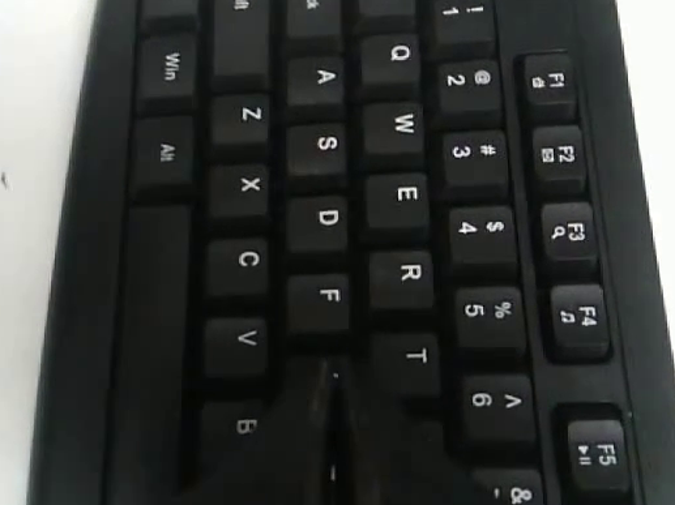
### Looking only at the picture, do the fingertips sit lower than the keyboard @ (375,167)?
yes

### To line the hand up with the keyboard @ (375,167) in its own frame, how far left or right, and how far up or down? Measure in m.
right: 0.011, up: 0.040

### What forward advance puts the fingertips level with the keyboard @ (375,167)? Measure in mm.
52

